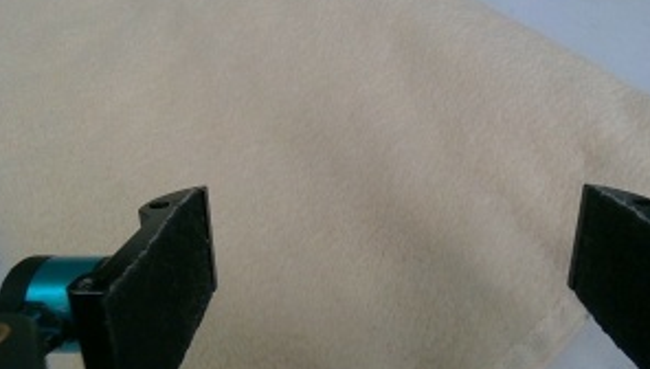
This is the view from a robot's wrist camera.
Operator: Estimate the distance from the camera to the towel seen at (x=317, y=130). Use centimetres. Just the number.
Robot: 19.1
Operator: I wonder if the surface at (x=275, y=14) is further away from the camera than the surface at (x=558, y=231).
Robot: Yes.
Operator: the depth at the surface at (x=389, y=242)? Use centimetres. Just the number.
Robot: 16.2
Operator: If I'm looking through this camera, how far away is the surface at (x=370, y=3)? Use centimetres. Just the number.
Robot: 23.0
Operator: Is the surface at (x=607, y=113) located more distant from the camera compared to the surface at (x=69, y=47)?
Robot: No.
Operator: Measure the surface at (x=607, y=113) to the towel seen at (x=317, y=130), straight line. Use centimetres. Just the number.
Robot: 11.5
